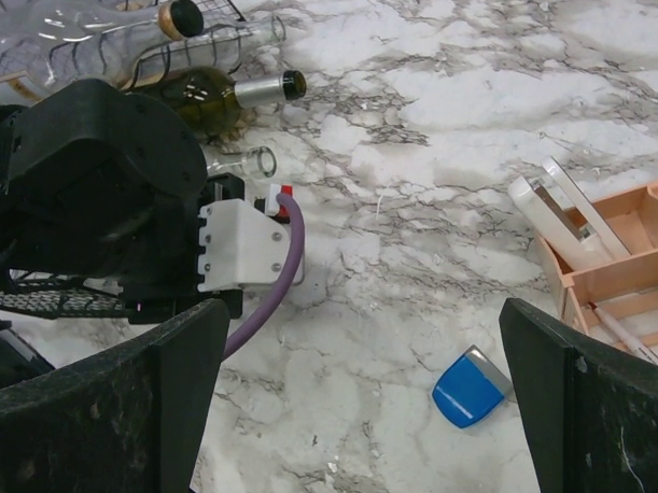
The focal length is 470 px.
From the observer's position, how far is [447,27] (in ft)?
1.590

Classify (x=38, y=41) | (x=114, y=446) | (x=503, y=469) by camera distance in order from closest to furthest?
(x=114, y=446)
(x=503, y=469)
(x=38, y=41)

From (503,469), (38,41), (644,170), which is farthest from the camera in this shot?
(38,41)

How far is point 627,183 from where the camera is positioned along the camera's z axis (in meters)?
0.351

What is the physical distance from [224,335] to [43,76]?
1.382ft

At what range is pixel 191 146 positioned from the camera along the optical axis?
0.264 meters

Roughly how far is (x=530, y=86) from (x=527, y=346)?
0.373 metres

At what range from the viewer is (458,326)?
370mm

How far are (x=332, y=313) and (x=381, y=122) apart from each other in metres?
0.201

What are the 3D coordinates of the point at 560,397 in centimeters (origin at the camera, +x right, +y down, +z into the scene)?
(5.1, 3.3, 9.7)

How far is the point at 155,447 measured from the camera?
105mm

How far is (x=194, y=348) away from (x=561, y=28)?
0.463 m

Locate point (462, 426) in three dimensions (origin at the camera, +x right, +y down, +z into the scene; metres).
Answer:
(0.096, 0.130, 0.326)

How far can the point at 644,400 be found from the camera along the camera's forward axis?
6.5 cm

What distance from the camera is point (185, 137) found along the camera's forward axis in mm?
264

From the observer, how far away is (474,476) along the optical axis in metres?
0.327

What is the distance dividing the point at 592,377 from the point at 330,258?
14.39 inches

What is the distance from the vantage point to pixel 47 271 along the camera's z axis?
0.271 meters

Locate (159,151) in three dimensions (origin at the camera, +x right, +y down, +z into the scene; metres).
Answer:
(-0.082, -0.047, 0.240)

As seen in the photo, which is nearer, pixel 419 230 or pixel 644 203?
pixel 644 203

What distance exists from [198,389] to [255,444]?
0.312 metres

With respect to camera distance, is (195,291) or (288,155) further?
(288,155)

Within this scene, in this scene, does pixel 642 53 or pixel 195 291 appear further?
pixel 642 53
